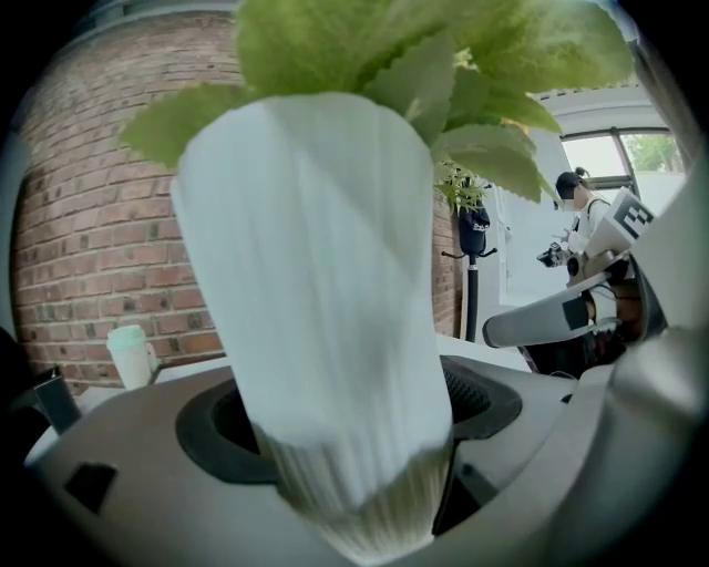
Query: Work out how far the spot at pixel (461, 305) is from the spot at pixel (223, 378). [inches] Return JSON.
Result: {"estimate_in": 54.8}
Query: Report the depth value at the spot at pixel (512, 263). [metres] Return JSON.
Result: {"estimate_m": 1.343}
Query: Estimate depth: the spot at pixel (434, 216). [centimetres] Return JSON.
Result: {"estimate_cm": 93.1}
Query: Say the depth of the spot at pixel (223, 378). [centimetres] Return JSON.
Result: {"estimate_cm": 23.4}
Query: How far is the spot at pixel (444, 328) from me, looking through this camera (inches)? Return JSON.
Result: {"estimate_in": 40.5}
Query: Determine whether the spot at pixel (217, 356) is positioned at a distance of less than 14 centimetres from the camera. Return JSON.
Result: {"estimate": false}
